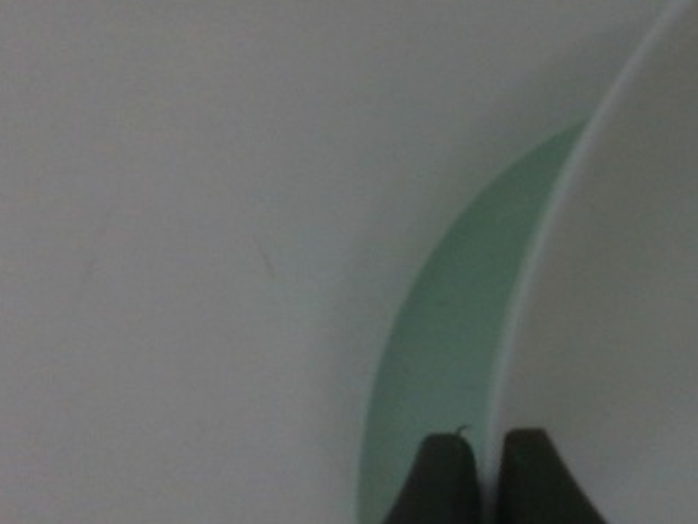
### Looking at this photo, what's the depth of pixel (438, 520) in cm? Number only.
9.3

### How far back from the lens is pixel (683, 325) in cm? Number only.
14.0

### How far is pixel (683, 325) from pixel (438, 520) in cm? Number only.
6.4

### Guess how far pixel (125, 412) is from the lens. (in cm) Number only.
21.3

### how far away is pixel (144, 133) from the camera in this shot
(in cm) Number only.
22.1

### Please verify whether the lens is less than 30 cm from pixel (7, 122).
Yes

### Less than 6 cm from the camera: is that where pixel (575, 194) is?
No

